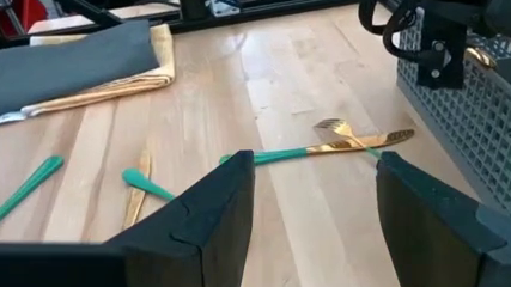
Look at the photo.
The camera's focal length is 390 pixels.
**Question:** Swiping the teal handle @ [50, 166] away from the gripper: left or right, from the camera's view? Return JSON.
**Answer:** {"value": "left"}

**Question:** Which direction in the camera image, right or left, would you advise sending the gripper so it ends up nearer the teal handle? Return JSON.
**Answer:** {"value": "left"}

